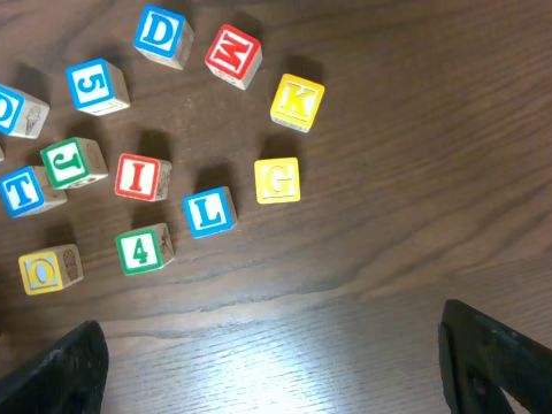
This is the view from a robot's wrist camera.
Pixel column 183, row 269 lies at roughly 30 centimetres from the camera.
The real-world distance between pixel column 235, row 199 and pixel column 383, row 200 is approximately 12 centimetres.
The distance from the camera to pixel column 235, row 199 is 29 centimetres.
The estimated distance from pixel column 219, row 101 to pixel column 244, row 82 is 3 centimetres.
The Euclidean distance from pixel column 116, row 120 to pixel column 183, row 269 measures 13 centimetres.
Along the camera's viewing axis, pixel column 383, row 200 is 29 centimetres out.
